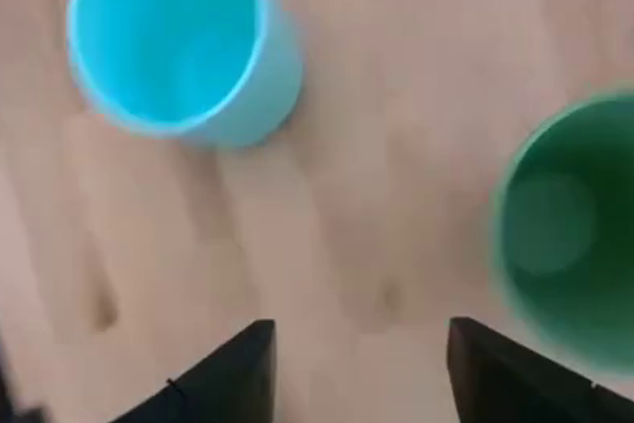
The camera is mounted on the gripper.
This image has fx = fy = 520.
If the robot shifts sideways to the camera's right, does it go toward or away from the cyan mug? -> away from
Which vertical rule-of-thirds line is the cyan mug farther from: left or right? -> right
